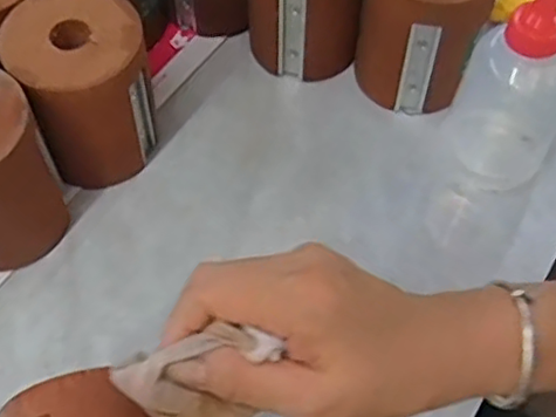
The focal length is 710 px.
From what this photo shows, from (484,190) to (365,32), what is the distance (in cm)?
12.6

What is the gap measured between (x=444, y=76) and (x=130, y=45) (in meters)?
0.20

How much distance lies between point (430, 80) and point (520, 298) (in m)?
0.21

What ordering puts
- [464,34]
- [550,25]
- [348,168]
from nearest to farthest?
[550,25]
[464,34]
[348,168]

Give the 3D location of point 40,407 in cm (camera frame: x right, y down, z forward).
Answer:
(-10.2, 8.5, 30.3)

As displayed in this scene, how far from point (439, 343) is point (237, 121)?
0.26m

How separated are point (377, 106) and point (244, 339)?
0.27 metres

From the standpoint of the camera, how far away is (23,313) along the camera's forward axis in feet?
1.35

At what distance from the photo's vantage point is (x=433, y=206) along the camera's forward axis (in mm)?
450

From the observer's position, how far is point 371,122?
0.49m

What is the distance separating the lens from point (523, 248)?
440 millimetres

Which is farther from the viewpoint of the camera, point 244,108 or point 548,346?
point 244,108

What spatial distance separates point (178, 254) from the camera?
1.411ft

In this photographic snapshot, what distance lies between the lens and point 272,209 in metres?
0.45

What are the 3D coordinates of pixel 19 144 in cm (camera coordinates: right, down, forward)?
(-12.9, -3.2, 34.9)

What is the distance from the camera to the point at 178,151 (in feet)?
1.56

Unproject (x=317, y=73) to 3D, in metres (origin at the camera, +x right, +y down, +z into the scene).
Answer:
(0.028, -0.095, 0.497)

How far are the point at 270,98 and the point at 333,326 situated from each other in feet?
0.89

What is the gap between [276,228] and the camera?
17.35 inches

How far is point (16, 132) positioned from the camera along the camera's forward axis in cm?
35.0

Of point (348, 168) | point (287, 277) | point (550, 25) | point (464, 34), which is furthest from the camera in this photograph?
point (348, 168)

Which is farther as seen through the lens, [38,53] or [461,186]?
[461,186]

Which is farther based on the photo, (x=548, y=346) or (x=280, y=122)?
(x=280, y=122)
